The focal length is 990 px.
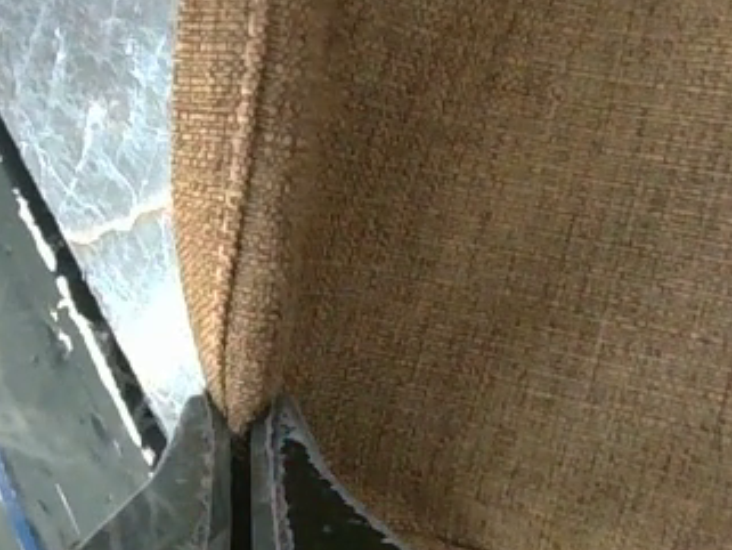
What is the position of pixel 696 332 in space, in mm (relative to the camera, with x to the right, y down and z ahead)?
(45, 8, 140)

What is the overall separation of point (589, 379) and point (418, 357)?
0.03 m

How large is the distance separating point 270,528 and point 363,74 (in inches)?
2.96

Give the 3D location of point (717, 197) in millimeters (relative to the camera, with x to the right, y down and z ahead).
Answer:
(46, -10, 137)

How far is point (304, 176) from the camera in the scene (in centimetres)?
14.4

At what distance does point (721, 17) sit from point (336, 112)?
0.173 ft

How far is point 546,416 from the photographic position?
0.15 meters

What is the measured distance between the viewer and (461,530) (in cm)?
15.6

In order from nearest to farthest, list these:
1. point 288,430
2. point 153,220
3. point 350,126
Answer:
point 288,430 < point 350,126 < point 153,220

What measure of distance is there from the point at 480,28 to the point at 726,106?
0.04 metres

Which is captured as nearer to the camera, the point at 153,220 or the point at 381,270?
the point at 381,270

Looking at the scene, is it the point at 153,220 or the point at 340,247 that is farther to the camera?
the point at 153,220

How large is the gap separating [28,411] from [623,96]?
19.4 centimetres

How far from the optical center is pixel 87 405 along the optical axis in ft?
0.83

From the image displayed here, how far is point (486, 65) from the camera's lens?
0.15 m

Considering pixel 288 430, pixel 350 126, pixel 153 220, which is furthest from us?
pixel 153 220

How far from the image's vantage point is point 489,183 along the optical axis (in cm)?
14.8

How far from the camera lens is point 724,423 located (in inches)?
5.47

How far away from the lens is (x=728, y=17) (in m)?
0.14

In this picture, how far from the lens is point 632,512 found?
0.15 m

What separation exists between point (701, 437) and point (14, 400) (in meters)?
0.20

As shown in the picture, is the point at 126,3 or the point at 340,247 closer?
the point at 340,247

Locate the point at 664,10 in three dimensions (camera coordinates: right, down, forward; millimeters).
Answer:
(40, -36, 139)
